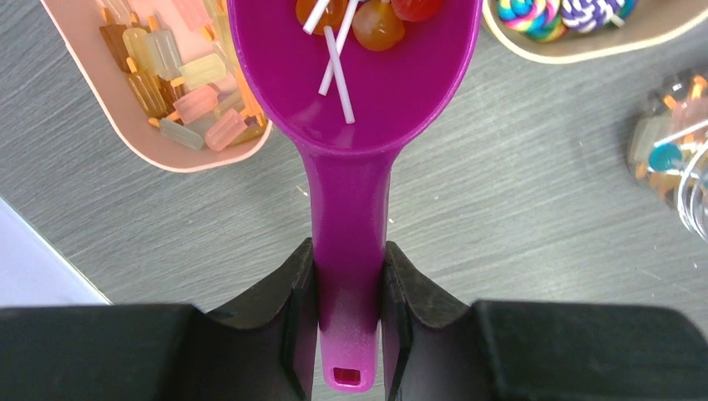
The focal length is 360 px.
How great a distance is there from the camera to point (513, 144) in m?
0.22

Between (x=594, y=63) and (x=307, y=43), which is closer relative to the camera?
(x=307, y=43)

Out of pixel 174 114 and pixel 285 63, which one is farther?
pixel 174 114

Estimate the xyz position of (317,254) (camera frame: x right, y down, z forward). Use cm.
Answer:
(-1.2, 1.6, 11.5)

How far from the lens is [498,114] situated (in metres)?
0.22

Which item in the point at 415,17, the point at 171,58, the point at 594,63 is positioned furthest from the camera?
the point at 171,58

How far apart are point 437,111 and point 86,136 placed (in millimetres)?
281

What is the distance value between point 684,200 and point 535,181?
0.07 m

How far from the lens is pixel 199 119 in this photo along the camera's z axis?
0.23 metres

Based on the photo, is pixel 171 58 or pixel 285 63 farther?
pixel 171 58

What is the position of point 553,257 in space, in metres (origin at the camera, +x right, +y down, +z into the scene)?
(0.144, 0.039, 0.259)

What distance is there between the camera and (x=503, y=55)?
0.656 feet

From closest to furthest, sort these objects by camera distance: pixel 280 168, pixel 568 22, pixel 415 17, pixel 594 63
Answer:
1. pixel 415 17
2. pixel 568 22
3. pixel 594 63
4. pixel 280 168

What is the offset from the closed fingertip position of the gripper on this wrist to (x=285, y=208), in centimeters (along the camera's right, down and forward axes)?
(-4.8, -1.4, 12.1)

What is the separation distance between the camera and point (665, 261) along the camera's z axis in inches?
9.73

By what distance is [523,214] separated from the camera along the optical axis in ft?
0.80

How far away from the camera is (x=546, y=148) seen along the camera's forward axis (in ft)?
0.73

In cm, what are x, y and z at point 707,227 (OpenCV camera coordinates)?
(17.9, 1.2, 18.1)

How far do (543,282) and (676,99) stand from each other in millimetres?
143

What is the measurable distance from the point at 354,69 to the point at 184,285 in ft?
0.97

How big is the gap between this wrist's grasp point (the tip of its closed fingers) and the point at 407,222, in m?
0.12

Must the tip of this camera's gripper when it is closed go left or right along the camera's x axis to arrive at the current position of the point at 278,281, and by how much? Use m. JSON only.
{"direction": "left", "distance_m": 0.018}

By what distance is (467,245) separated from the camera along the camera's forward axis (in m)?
0.26

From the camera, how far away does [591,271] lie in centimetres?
25.9

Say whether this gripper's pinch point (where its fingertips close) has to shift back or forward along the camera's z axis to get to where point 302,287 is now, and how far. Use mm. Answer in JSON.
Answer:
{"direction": "back", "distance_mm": 57}

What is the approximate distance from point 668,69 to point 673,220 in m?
0.10

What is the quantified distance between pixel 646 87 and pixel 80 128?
36.8 cm
